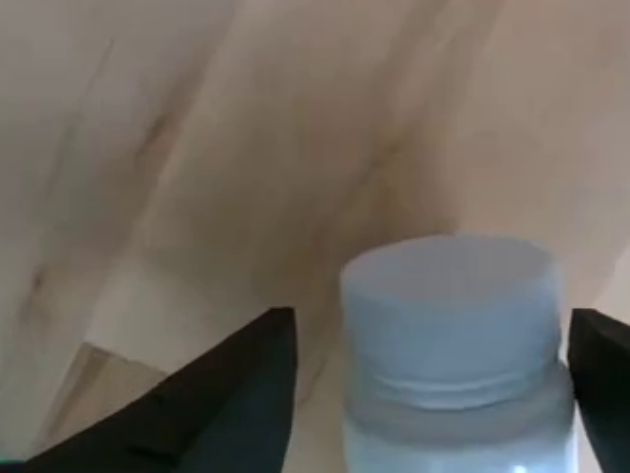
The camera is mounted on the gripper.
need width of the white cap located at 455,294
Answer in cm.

It measures about 3.2 cm.

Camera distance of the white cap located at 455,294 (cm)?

Roughly 9.0 cm from the viewpoint.

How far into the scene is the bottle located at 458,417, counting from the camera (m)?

Maybe 0.090 m.

